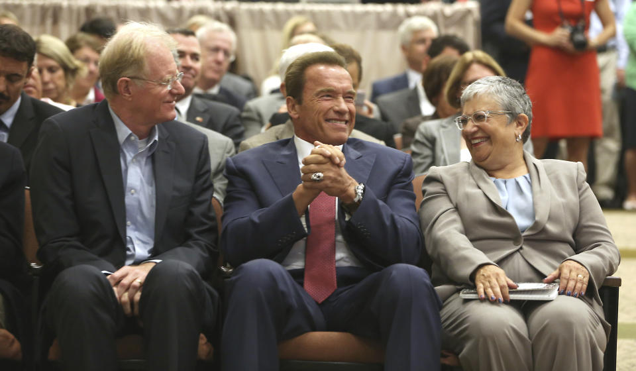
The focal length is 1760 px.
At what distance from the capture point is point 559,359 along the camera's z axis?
5.22m

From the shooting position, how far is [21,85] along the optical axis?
22.9 feet

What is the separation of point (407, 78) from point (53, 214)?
6.73m

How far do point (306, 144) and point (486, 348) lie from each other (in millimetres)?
1253

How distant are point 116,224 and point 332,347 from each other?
883 mm

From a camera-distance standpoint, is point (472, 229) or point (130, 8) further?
point (130, 8)

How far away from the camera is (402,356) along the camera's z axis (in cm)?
513

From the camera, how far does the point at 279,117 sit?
7.93 meters

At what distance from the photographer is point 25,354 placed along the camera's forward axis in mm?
5562

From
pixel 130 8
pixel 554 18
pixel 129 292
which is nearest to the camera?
pixel 129 292

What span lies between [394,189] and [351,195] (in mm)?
498

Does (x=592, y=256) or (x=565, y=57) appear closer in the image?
(x=592, y=256)

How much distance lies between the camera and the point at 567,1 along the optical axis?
10797 mm

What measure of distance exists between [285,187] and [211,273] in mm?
402

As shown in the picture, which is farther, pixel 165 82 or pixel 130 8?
pixel 130 8

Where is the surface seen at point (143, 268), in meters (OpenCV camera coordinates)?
(-0.56, 0.27, 5.60)

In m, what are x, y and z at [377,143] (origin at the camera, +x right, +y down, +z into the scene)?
(0.24, -0.17, 6.98)

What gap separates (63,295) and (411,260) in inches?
47.8

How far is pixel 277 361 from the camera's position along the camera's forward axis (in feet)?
17.2

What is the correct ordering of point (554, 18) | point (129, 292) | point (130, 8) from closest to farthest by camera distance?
1. point (129, 292)
2. point (554, 18)
3. point (130, 8)

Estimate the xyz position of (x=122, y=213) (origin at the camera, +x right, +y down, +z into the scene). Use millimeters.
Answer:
(-640, 92, 5762)

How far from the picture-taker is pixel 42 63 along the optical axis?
353 inches

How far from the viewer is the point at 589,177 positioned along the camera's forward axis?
559 inches
